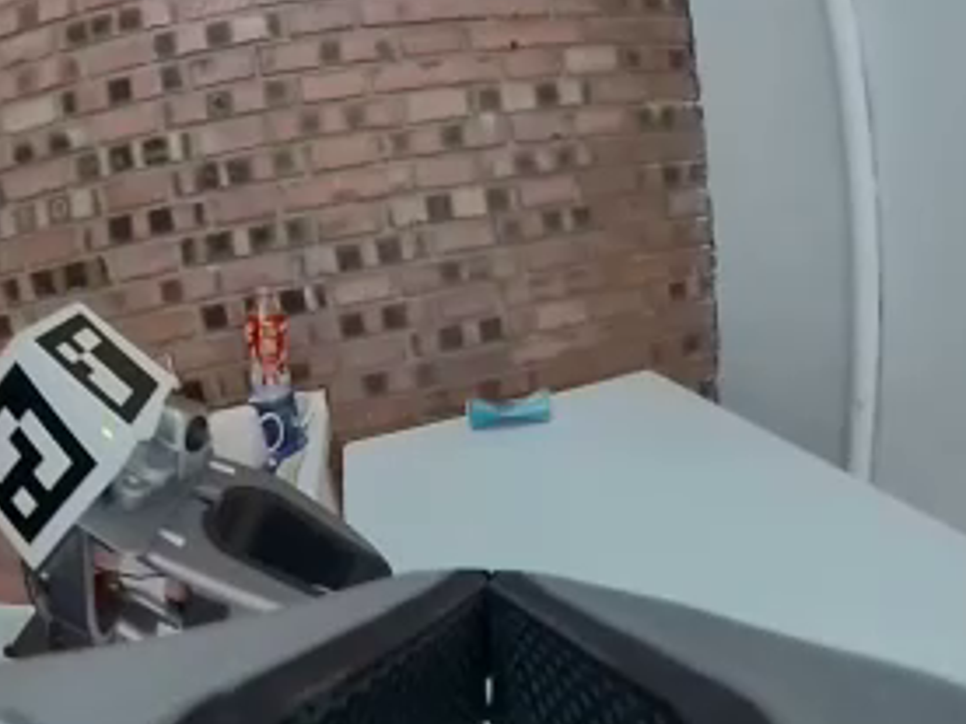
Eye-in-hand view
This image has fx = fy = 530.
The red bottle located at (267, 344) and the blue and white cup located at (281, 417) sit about twelve centimetres from each other.
